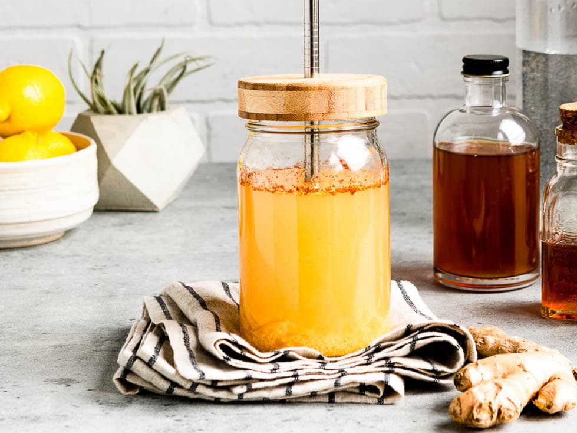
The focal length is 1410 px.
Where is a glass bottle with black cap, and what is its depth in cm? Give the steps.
Position in the image: (485, 187)
Opposite edges: (485, 55), (485, 291)
Size in the image = 291 - 55 = 236 px
Actual size: about 16.9 cm
Depth = focal length * actual size / size in the image = 1410 * 16.9 / 236 = 101.0 cm
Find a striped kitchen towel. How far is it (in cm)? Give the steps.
Position in the image: (243, 371)
Opposite edges: (121, 348), (475, 357)
Size in the image = sqrt((475 - 121)^2 + (357 - 348)^2) = 354 px
Actual size: about 21.2 cm
Depth = focal length * actual size / size in the image = 1410 * 21.2 / 354 = 84.4 cm
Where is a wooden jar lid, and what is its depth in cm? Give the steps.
Position in the image: (312, 98)
Opposite edges: (238, 99), (384, 95)
Size in the image = sqrt((384 - 238)^2 + (99 - 95)^2) = 146 px
Actual size: about 8.6 cm
Depth = focal length * actual size / size in the image = 1410 * 8.6 / 146 = 83.1 cm
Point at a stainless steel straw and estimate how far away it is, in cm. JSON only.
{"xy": [310, 32], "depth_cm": 85.6}
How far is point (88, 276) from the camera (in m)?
1.075
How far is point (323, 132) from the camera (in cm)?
85.5
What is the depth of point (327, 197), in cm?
84.5
